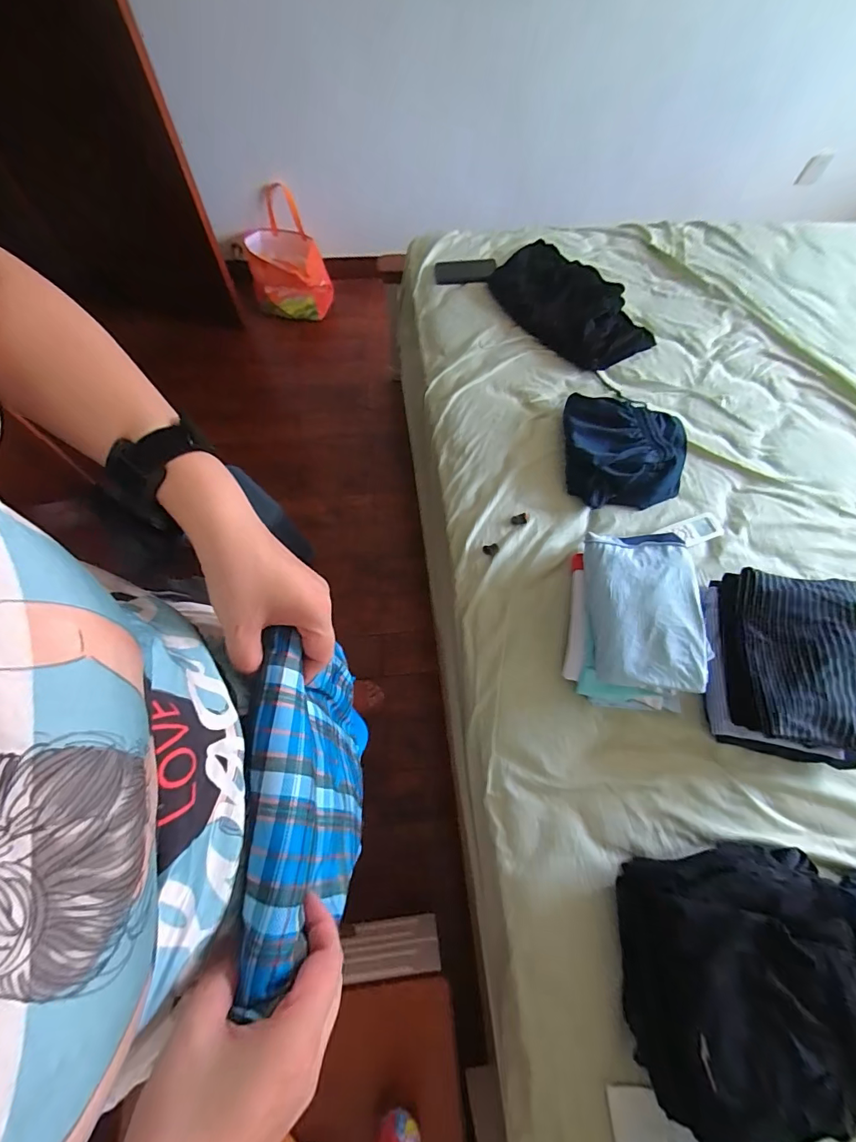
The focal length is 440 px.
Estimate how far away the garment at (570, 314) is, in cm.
104.4
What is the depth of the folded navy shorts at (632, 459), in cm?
87.8
